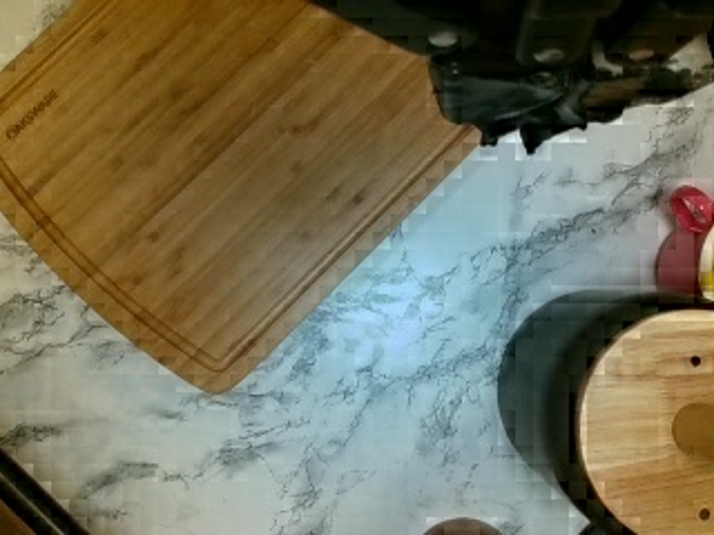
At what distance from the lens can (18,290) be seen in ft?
1.79

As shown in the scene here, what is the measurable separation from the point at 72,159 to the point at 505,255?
1.130 feet

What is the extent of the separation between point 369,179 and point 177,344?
0.19 m

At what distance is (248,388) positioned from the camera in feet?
1.79

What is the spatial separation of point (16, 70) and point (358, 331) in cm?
32.9

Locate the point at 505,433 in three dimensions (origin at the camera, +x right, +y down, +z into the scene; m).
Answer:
(0.119, 0.133, 0.549)

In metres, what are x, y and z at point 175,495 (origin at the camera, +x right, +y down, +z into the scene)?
(-0.140, 0.177, 0.544)

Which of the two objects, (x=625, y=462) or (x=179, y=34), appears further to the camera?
(x=179, y=34)

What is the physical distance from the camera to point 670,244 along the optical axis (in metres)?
0.54

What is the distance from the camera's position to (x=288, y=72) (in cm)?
54.1

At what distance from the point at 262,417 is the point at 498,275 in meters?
0.22

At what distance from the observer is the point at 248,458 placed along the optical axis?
545mm

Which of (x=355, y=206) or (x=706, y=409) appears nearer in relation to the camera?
(x=706, y=409)

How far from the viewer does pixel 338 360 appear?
0.55m

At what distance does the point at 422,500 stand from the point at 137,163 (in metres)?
0.34

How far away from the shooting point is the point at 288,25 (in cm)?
54.2

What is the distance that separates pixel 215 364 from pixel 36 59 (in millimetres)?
270

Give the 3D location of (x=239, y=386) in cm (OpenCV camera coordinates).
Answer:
(-9.1, 9.4, 54.6)

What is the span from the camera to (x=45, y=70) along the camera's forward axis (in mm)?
538

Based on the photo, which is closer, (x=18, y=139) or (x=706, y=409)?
(x=706, y=409)

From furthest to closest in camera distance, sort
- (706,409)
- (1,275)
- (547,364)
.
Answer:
(1,275) > (547,364) > (706,409)

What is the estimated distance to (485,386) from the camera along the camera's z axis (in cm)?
55.0

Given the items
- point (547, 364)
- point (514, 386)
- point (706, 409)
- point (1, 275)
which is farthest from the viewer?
point (1, 275)
